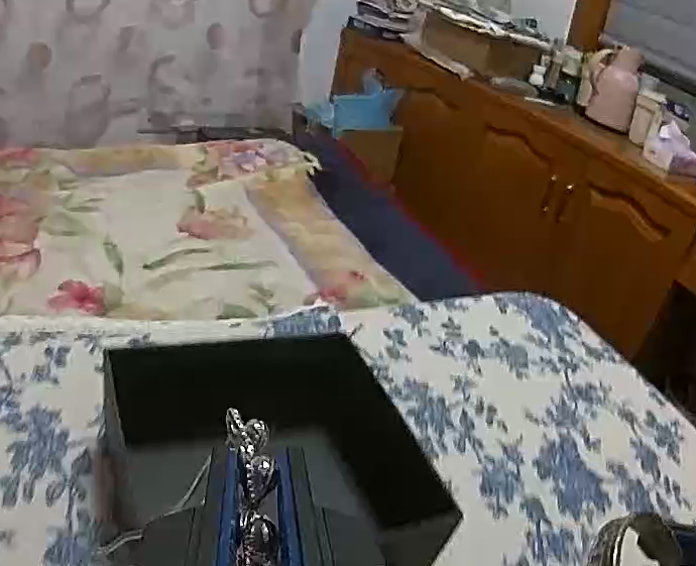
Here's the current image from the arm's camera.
Checking: how far is the point at 360,201 from my camera right now, in meters?
Answer:
1.36
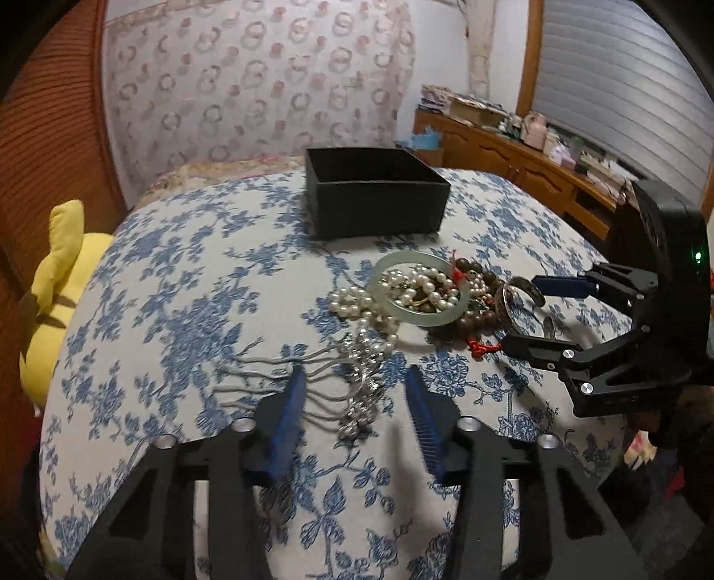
Checking: how far is the point at 484,204 from my camera right now, in meters?
Answer:
0.35
